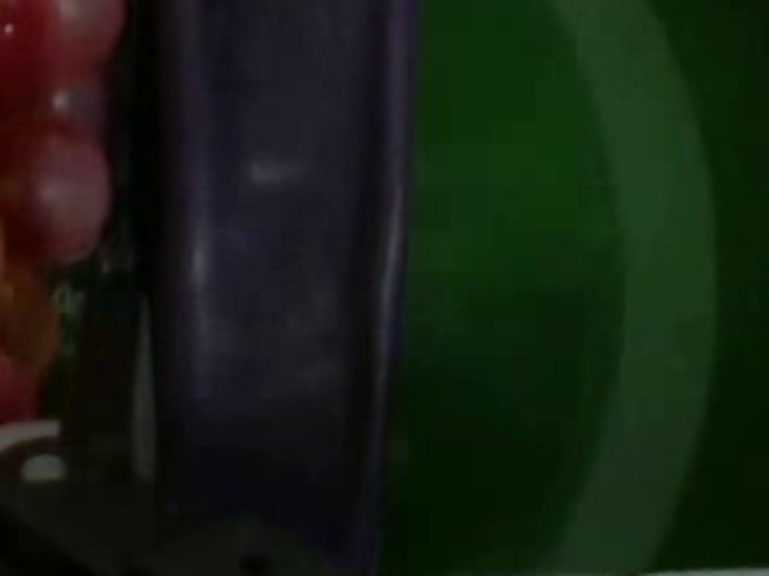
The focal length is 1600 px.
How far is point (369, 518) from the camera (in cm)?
20.7
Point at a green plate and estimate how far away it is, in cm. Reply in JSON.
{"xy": [637, 171], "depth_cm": 24.1}
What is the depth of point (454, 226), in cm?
24.0
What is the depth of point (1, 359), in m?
0.193
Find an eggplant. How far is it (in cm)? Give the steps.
Pixel: (279, 115)
Edges: (154, 88), (411, 97)
Size in pixels = √((411 - 154)² + (97 - 88)²) = 257 px
Actual size ≈ 3.4 cm
Depth = focal length · actual size / size in pixels = 1600 · 3.4 / 257 = 21.2 cm
